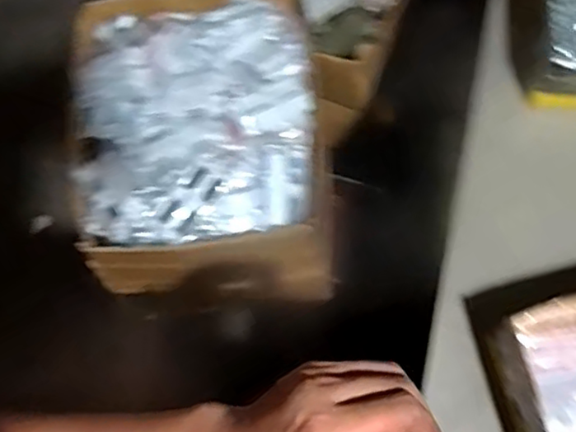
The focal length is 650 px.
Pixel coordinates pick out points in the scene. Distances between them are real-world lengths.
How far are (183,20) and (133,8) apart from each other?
0.201 feet

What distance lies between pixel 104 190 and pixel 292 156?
0.628ft

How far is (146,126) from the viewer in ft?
2.288

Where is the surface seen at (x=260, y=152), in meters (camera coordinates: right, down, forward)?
(-0.026, -0.063, 0.682)

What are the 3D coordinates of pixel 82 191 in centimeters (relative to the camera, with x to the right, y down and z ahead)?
(-20.7, -2.3, 69.8)

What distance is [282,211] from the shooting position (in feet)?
2.238

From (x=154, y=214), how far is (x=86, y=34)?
0.751 feet

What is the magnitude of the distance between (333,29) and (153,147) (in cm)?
35.1

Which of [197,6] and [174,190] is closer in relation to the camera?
[174,190]

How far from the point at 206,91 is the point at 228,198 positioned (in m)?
0.114

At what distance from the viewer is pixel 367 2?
96.9 centimetres

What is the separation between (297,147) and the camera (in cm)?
67.8

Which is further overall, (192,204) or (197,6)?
(197,6)

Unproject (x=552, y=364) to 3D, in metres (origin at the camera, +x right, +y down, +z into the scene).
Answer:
(0.224, 0.126, 0.525)

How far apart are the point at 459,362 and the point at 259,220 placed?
0.808 ft

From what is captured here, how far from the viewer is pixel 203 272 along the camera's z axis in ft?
2.329

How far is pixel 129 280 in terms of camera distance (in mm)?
717

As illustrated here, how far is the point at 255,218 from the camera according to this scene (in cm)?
67.1

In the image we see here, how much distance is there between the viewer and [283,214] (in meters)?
0.682

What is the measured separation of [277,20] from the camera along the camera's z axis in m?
0.730
